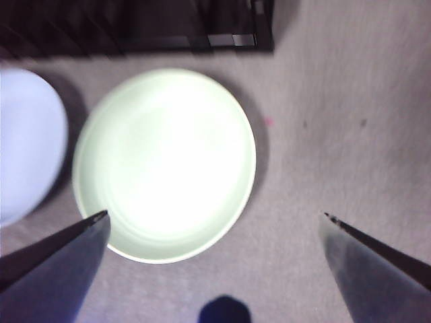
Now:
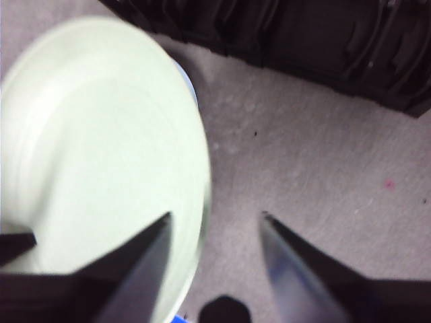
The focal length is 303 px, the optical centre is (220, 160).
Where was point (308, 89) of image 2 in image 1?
[173, 62]
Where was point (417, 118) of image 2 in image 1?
[272, 57]
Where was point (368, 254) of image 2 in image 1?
[271, 196]
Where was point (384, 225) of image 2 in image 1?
[277, 161]
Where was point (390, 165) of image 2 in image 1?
[263, 104]
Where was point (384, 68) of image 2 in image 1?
[229, 21]
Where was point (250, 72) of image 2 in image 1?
[117, 66]
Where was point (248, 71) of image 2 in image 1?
[115, 66]
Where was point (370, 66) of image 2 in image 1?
[196, 6]
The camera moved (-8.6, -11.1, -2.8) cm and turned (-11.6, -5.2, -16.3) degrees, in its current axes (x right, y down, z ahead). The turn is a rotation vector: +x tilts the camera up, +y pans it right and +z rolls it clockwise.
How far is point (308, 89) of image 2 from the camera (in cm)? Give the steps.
In image 1: (173, 62)
Lens distortion: small
Without the rotation = (173, 62) rotated by (11.6, 5.2, 16.3) degrees = (239, -16)
Disparity in y = -16 - 89 = -105 px
Pixels from centre = -16 - 160 = -176 px
Depth = (focal length * move down - pixels from centre * move ahead) / disparity = (303 * (-11.1) - (-176) * (-2.8)) / (-105) = (-3363.3 - 492.8) / (-105) = -3856.1 / (-105) = 36.7 cm
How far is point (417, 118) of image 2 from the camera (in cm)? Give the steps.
In image 1: (272, 57)
Lens distortion: small
Without the rotation = (272, 57) rotated by (11.6, 5.2, 16.3) degrees = (346, 6)
Disparity in y = 6 - 118 = -112 px
Pixels from centre = 6 - 160 = -154 px
Depth = (focal length * move down - pixels from centre * move ahead) / disparity = (303 * (-11.1) - (-154) * (-2.8)) / (-112) = (-3363.3 - 431.2) / (-112) = -3794.5 / (-112) = 33.9 cm
